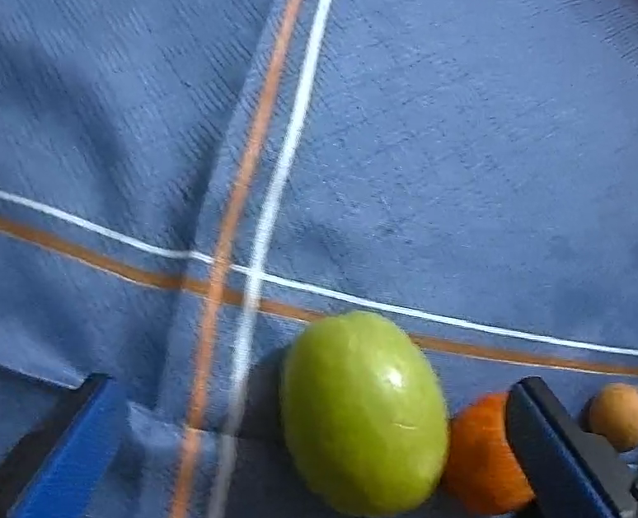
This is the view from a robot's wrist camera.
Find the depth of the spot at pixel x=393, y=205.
Approximately 0.145 m

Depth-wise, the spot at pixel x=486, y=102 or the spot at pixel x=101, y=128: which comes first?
The spot at pixel x=101, y=128

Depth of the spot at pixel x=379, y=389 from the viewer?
Approximately 0.107 m

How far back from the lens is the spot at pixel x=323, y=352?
Approximately 0.112 m

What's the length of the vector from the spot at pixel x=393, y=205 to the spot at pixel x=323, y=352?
Approximately 0.053 m

